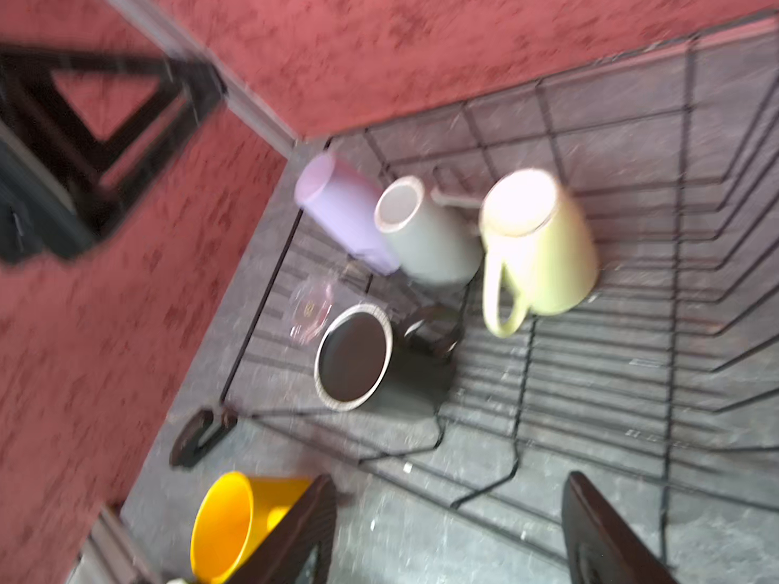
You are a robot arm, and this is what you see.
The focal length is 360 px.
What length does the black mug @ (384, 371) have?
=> 125 millimeters.
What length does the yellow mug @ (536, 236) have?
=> 117 millimeters.
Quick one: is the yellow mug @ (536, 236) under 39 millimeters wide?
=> No.
